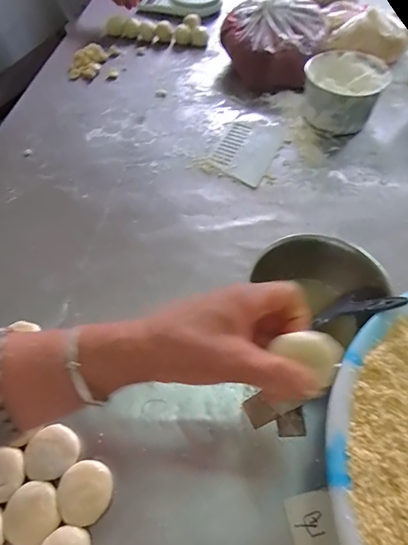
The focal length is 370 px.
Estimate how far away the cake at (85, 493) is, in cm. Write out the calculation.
Endpoints: (85, 459), (85, 527)
Physical span: about 7.4 cm
Span in pixels = 527 - 459 = 68 px
Distance = focal length * physical span / span in pixels = 370 * 7.4 / 68 = 40.3 cm
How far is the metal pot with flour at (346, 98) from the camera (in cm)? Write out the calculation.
Endpoints: (305, 81), (390, 81)
Physical span: about 16.5 cm
Span in pixels = 390 - 305 = 85 px
Distance = focal length * physical span / span in pixels = 370 * 16.5 / 85 = 71.8 cm
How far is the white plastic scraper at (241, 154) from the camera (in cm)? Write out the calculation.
Endpoints: (279, 124), (246, 185)
Physical span: about 13.1 cm
Span in pixels = sqrt((279 - 246)^2 + (185 - 124)^2) = 69 px
Distance = focal length * physical span / span in pixels = 370 * 13.1 / 69 = 70.2 cm
